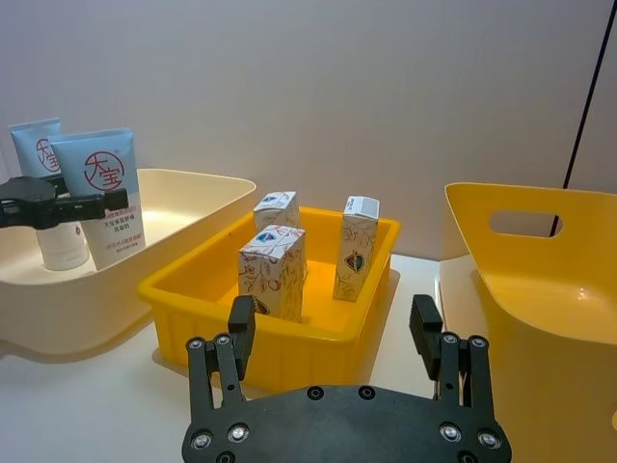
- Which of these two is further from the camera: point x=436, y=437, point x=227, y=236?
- point x=227, y=236
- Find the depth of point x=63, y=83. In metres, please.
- 0.643 m
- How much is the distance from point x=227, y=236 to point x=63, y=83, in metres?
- 0.486 m
